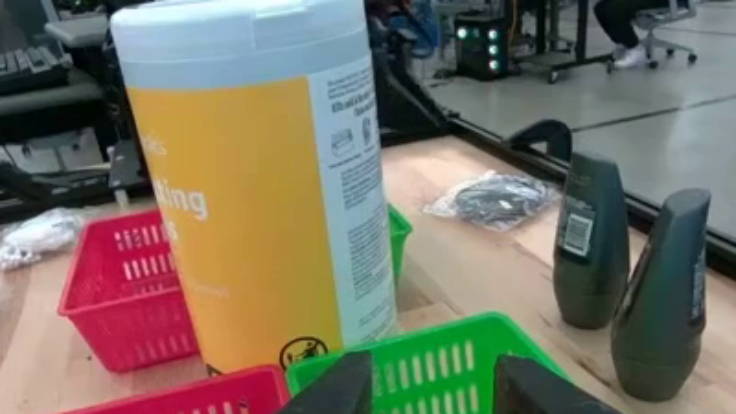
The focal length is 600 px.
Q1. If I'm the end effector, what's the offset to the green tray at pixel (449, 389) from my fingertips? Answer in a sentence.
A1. Getting the fingertips onto the green tray at pixel (449, 389) requires moving 26 millimeters right, 107 millimeters down and 167 millimeters forward.

